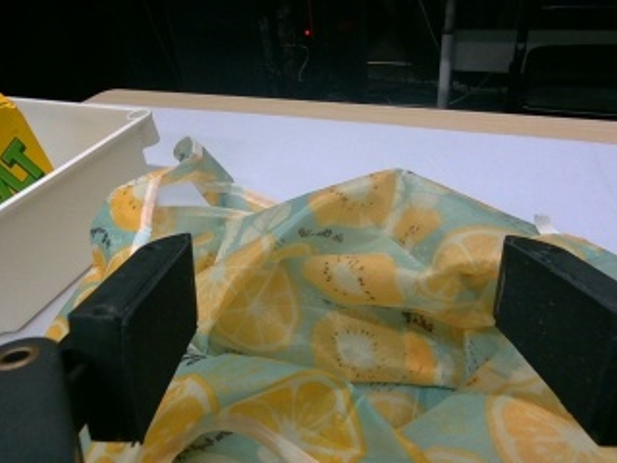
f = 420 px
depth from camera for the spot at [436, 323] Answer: 20.2 centimeters
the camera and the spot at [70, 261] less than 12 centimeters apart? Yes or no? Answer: No
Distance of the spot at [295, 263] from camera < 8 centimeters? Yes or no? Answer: No
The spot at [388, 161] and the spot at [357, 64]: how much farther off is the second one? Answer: 131.7 centimeters
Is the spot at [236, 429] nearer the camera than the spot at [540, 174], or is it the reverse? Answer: The spot at [236, 429]
